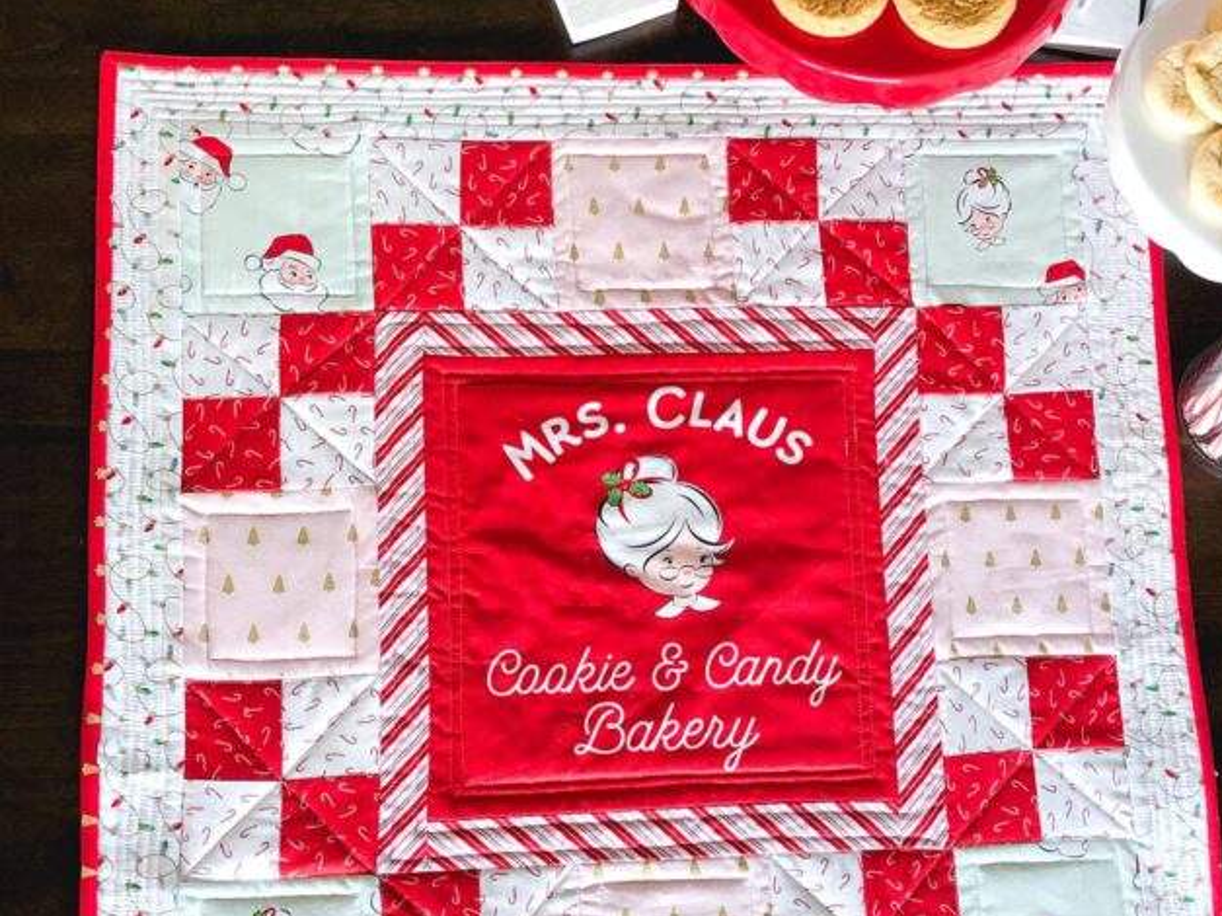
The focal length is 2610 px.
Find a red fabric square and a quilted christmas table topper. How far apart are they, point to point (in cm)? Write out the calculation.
Red fabric square: at (612, 605), depth: about 144.7 cm
Quilted christmas table topper: at (624, 622), depth: about 144.6 cm
Difference in the image plane: about 1.1 cm
Depth difference = 144.7 - 144.6 = 0.1 cm
Distance = sqrt(difference in the image plane^2 + depth difference^2) = sqrt(1.1^2 + 0.1^2) = 1.1 cm
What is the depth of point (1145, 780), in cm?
145.6
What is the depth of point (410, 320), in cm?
147.2
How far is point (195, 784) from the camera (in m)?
1.428
